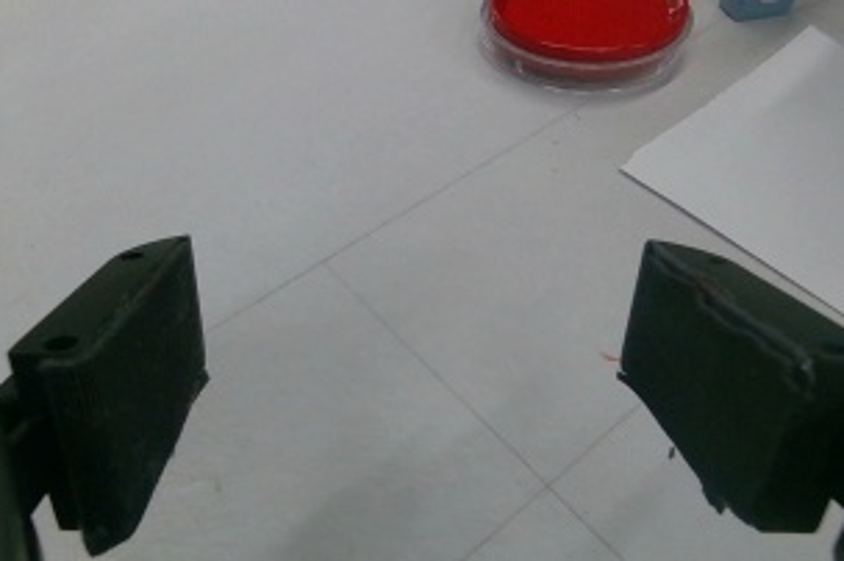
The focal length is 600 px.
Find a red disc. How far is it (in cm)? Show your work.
Position in the image: (581, 31)
Opposite edges: (498, 31), (681, 31)
Size in pixels = 681 - 498 = 183 px
Actual size ≈ 6.7 cm
Distance = focal length × actual size / size in pixels = 600 × 6.7 / 183 = 22.0 cm
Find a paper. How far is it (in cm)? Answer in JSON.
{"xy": [814, 162], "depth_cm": 19.5}
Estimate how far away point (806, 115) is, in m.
0.208
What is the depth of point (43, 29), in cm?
28.0
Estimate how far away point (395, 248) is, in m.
0.186
